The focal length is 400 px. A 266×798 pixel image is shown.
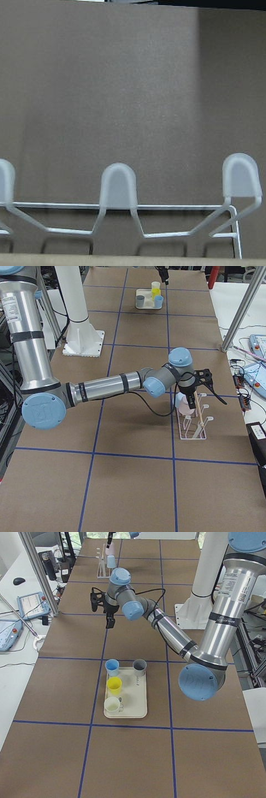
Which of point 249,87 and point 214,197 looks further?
point 249,87

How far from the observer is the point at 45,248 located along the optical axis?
35.2 centimetres

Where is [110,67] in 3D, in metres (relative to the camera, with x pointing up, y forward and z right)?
(0.071, 0.428, -0.024)

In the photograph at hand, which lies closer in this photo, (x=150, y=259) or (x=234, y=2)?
(x=150, y=259)

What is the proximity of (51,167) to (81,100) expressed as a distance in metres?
0.08

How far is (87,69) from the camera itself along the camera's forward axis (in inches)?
16.77

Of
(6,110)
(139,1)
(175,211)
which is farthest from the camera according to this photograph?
(139,1)

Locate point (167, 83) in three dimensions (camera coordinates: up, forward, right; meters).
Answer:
(0.052, 0.423, 0.036)

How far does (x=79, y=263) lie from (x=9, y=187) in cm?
6.1

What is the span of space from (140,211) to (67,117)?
121 mm

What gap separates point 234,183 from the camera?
0.22 meters

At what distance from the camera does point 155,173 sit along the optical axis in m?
0.39

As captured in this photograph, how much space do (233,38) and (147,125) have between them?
0.469 ft

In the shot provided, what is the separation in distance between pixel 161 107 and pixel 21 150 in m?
0.15

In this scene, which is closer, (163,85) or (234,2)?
(163,85)

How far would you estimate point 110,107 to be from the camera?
41.0 centimetres

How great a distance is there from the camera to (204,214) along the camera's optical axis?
0.37 m

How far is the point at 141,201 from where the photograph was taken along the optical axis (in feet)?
1.23

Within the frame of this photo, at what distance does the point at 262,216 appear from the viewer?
0.37m

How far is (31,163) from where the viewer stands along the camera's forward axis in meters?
0.38

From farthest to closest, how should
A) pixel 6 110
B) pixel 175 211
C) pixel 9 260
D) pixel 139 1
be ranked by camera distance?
pixel 139 1 → pixel 6 110 → pixel 175 211 → pixel 9 260

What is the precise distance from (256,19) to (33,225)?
33.0cm

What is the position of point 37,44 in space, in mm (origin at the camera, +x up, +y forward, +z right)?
(97, 435, -106)
